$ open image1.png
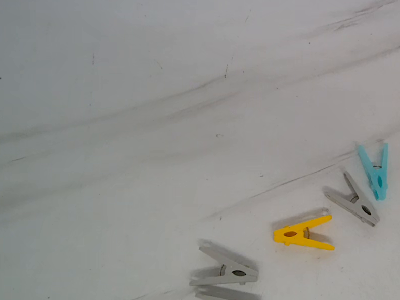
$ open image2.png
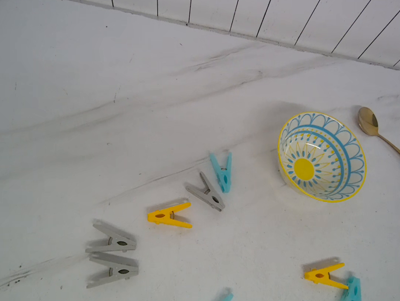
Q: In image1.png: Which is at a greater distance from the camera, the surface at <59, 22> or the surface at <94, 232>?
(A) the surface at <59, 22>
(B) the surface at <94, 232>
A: A
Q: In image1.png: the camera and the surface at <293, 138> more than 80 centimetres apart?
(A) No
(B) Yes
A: A
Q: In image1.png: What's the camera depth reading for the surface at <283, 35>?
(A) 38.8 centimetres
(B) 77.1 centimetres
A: A
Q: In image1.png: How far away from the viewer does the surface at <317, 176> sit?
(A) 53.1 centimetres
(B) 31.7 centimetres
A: B
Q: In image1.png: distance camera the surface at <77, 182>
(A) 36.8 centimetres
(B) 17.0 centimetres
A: A
